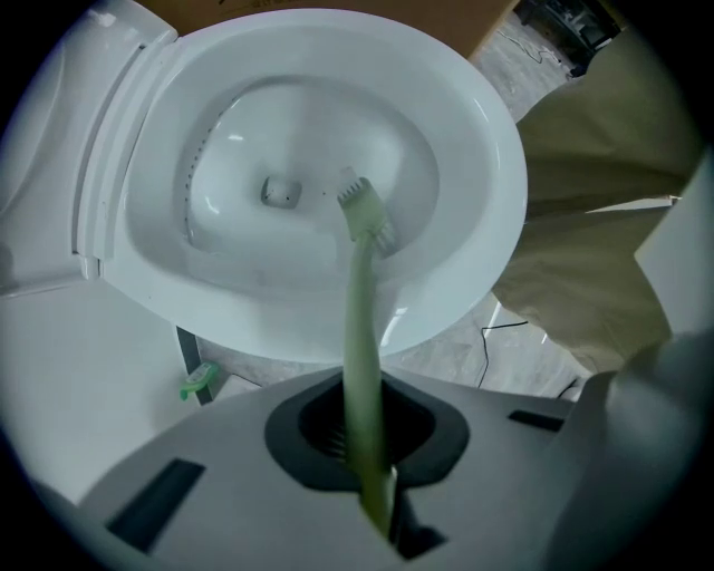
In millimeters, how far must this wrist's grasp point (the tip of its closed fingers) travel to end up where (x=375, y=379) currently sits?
24

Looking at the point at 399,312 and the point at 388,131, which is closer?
the point at 399,312

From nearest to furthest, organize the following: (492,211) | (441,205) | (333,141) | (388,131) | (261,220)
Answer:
(492,211), (441,205), (388,131), (333,141), (261,220)

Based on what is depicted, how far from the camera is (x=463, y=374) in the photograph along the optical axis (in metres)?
0.611

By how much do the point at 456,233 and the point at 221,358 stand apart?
2.902 ft

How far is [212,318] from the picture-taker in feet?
0.336

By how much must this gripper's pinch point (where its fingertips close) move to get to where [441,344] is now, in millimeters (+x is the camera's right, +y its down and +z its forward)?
(300, 168, 459)

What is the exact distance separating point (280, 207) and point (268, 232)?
81 millimetres

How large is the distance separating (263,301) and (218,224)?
241 millimetres

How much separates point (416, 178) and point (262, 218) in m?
0.285

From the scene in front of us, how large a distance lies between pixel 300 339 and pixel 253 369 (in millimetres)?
694

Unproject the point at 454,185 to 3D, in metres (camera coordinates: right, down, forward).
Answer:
(0.083, -0.086, 0.121)

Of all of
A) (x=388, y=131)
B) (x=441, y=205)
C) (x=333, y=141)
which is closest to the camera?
(x=441, y=205)

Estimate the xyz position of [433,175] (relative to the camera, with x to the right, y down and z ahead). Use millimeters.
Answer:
(82, -119, 155)

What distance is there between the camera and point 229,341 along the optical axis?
10.6cm

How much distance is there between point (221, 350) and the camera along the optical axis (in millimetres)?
563

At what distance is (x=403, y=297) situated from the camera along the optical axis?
0.105 meters

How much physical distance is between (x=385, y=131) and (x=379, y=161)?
43mm

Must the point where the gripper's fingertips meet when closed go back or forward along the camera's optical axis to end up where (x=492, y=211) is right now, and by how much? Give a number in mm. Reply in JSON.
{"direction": "back", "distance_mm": 20}

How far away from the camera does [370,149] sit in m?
0.204

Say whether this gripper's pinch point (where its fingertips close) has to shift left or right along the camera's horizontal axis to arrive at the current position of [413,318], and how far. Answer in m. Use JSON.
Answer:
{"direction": "right", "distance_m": 0.029}

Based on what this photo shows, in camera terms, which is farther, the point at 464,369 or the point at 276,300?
the point at 464,369

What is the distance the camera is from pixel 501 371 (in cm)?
61.4

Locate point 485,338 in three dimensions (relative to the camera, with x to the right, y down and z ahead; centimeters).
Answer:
(52.2, 22.1, 57.5)

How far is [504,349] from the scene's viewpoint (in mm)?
588

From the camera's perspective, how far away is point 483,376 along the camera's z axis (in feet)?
2.034

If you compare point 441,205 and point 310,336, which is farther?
point 441,205
